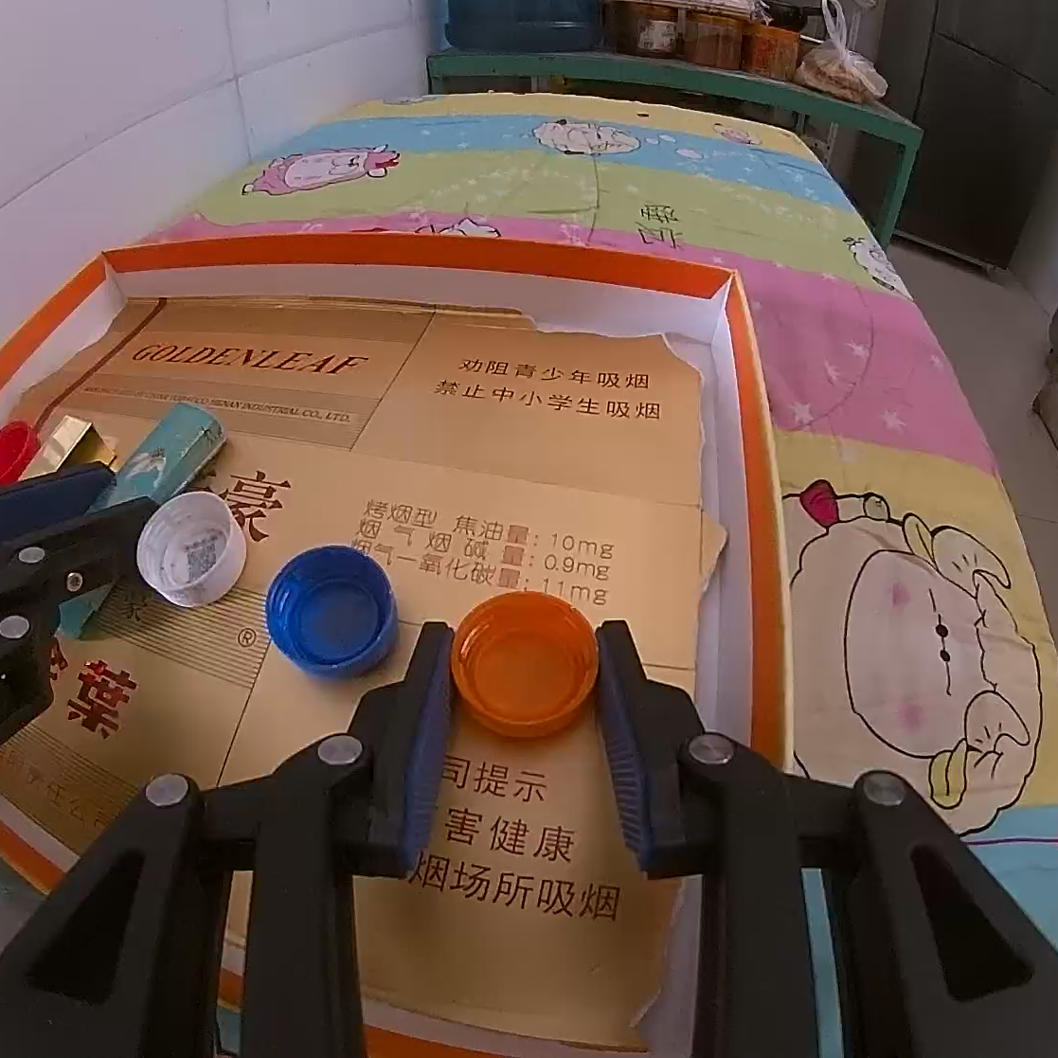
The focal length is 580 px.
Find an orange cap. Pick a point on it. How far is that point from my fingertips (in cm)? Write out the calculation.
Where the fingertips would meet: pixel (533, 649), depth ≈ 12.9 cm
Orange cap: pixel (521, 654), depth ≈ 12.1 cm
Forward = object depth − fingertip depth = 12.1 − 12.9 = -0.8 cm
Right of the fingertips ≈ -0.3 cm
Down from the fingertips ≈ -0.1 cm
Distance = √(forward² + right² + down²) = √((-0.8)² + (-0.3)² + (-0.1)²) = 0.9 cm
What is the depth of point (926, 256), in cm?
151.6
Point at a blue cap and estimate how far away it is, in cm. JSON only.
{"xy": [331, 611], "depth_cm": 12.8}
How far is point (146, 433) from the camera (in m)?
0.172
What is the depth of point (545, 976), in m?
0.085
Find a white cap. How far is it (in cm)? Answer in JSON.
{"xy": [189, 555], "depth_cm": 13.5}
